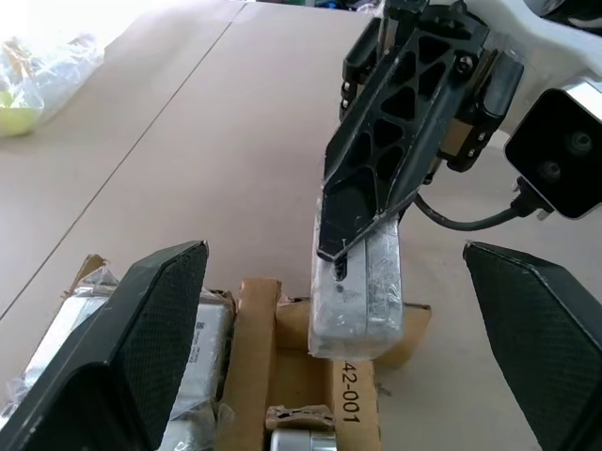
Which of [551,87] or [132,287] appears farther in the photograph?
[551,87]

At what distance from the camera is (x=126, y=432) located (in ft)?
0.206

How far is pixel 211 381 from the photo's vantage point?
0.140m

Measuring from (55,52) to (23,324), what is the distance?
0.246 m

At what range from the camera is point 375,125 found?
10.1 centimetres

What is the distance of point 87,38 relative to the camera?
36.1cm

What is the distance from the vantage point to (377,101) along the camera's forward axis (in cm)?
10.3

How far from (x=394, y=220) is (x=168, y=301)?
59 mm

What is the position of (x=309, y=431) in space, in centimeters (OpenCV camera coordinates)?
(0.3, 7.4, 13.4)

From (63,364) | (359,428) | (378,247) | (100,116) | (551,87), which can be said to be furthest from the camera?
(100,116)

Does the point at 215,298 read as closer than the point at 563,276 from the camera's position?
No

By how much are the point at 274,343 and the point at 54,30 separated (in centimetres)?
36.1

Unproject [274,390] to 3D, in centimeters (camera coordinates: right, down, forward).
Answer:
(-1.2, 7.4, 16.8)

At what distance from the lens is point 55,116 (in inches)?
12.91

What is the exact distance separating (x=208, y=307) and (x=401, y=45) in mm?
124

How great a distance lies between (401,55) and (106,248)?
21.2 centimetres

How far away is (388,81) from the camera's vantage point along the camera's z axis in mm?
105

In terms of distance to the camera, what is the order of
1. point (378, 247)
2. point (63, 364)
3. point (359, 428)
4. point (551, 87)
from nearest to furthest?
point (63, 364) → point (378, 247) → point (551, 87) → point (359, 428)

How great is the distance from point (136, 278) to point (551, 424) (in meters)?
0.082

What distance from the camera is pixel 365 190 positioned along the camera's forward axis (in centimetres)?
9.7

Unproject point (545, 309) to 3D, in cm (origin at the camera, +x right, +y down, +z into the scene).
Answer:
(4.6, 1.5, 6.9)

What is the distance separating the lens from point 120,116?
337 millimetres

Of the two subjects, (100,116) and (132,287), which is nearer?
(132,287)
